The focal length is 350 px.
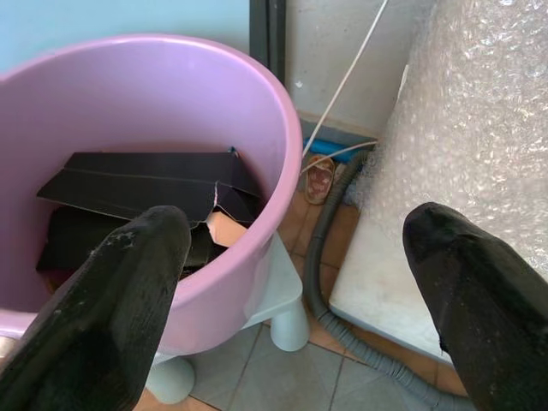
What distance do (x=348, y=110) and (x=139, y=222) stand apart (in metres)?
0.898

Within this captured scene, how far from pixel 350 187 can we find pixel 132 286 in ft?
2.898

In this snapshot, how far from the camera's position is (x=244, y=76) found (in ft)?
1.132

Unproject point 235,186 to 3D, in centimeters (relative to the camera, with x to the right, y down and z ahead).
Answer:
(-4.3, -1.9, 37.9)

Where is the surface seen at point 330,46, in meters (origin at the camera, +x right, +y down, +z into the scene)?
(0.130, -0.372, 0.822)

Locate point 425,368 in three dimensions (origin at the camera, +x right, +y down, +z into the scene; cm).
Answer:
(31.5, 34.6, 72.5)

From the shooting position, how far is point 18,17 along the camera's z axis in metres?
0.370

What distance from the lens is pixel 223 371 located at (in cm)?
74.2

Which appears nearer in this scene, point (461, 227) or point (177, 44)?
point (461, 227)

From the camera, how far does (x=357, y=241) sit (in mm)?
474

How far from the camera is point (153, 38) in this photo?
377mm

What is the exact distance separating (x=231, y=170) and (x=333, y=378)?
55.6 centimetres

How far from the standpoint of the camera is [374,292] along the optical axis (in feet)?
1.839

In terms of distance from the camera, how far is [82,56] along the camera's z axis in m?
0.376

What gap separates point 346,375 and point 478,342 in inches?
29.74

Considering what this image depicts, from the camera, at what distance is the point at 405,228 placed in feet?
0.327

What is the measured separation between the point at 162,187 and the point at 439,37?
0.981ft

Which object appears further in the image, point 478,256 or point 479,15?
point 479,15

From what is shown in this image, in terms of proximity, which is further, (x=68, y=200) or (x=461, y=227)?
(x=68, y=200)

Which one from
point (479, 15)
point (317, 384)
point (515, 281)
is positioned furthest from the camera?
point (317, 384)

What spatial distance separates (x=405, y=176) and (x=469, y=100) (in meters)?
0.085

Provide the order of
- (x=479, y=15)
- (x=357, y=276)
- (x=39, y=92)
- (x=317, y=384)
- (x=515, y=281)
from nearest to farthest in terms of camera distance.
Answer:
(x=515, y=281) → (x=479, y=15) → (x=39, y=92) → (x=357, y=276) → (x=317, y=384)

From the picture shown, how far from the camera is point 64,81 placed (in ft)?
1.245
